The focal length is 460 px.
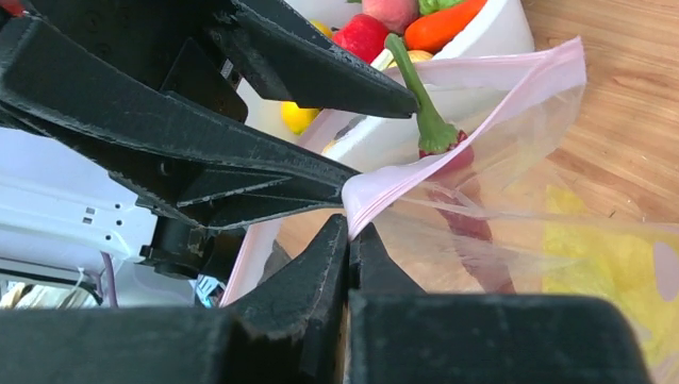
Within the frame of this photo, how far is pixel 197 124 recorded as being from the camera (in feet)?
0.465

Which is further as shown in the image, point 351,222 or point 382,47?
point 382,47

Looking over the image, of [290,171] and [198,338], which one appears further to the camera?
[290,171]

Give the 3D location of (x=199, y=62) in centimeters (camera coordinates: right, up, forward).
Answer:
(-5.4, 5.0, 17.7)

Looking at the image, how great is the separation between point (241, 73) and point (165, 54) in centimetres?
3.9

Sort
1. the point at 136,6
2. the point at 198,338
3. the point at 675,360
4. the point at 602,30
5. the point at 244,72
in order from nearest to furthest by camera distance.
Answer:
the point at 198,338 → the point at 136,6 → the point at 244,72 → the point at 675,360 → the point at 602,30

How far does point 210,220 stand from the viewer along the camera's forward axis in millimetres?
192

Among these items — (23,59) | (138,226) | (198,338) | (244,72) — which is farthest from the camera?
(138,226)

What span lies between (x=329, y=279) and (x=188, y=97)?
0.366 feet

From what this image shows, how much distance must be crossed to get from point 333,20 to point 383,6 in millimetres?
91

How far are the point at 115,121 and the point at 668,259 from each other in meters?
0.374

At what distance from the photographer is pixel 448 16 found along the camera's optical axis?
46.6 cm

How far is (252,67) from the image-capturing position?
0.617 ft

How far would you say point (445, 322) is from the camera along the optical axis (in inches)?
1.31

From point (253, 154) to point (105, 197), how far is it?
41.4 centimetres

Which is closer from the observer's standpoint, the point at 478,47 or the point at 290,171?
the point at 290,171

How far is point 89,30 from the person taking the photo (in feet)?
0.453

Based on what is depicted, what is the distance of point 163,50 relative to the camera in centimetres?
16.2

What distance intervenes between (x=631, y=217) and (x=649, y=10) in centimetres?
20.7

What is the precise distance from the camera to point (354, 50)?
51.1cm

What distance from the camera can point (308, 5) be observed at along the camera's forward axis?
0.566m

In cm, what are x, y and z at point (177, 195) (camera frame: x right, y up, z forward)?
(-5.9, -0.1, 17.2)

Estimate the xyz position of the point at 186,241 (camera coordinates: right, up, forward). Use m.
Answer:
(-0.174, -0.057, 0.540)
